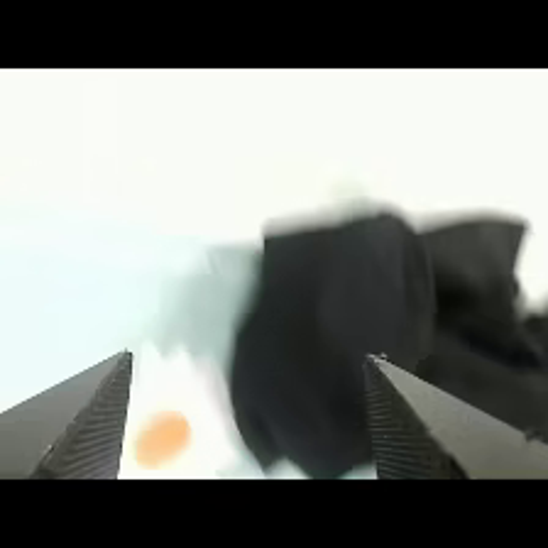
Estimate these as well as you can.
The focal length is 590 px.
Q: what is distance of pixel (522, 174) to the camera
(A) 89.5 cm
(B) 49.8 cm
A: (B) 49.8 cm
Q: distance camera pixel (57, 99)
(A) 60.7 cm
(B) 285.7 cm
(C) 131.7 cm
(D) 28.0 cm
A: (D) 28.0 cm
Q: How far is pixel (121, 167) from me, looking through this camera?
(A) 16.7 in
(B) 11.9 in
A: (B) 11.9 in
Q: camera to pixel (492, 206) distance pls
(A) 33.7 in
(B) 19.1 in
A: (B) 19.1 in
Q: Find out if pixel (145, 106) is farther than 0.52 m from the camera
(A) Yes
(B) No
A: (B) No
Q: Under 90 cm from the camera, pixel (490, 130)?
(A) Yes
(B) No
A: (A) Yes
